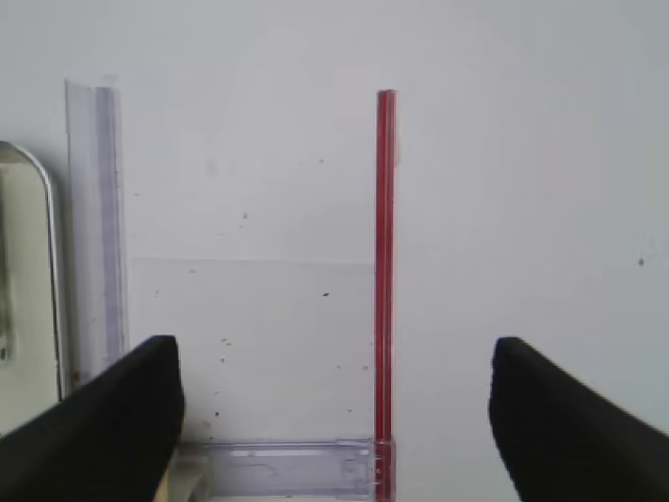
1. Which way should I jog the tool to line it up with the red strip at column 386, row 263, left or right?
right
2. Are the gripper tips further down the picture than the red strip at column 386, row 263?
yes
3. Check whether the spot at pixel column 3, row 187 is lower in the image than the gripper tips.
no
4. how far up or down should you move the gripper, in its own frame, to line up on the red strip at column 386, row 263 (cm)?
down by 6 centimeters
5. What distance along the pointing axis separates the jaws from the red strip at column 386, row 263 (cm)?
about 18 centimeters
